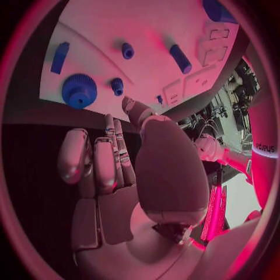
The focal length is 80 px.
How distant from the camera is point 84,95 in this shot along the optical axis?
3.91 inches

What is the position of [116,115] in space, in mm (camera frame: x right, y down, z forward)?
(-68, -63, 239)

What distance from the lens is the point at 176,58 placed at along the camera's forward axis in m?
0.078

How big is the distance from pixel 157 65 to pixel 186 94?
0.194 metres

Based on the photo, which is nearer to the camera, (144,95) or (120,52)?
(120,52)

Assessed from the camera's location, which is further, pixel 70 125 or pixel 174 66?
pixel 70 125

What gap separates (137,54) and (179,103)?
275 mm

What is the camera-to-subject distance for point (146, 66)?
10.9 centimetres

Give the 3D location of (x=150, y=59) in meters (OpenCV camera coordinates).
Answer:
(0.020, -0.101, 0.097)

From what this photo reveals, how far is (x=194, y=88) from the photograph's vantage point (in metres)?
0.205

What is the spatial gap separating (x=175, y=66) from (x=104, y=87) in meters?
0.142

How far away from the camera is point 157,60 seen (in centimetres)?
10.1

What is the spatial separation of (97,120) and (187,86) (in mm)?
293

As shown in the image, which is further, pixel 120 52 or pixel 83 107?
pixel 83 107

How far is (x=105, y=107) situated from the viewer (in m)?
0.183

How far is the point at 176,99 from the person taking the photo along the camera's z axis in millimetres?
247

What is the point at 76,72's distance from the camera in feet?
0.256
